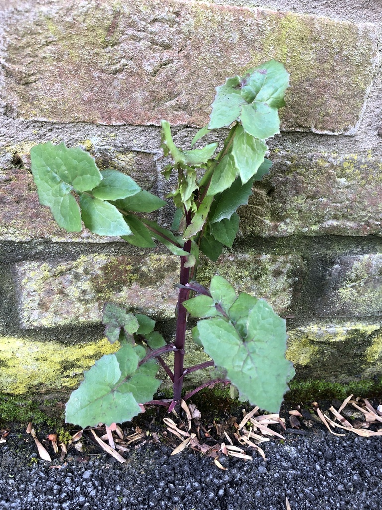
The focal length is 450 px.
Q: What distance separates pixel (50, 266) from the camera?
A: 369 millimetres
Q: What distance is there between the small leaf at (247, 154) and the purple stem at (206, 386)?
A: 208 millimetres
Q: Identify whichever of the small leaf at (247, 154) and the brick at (135, 286) lies farther from the camera.
A: the brick
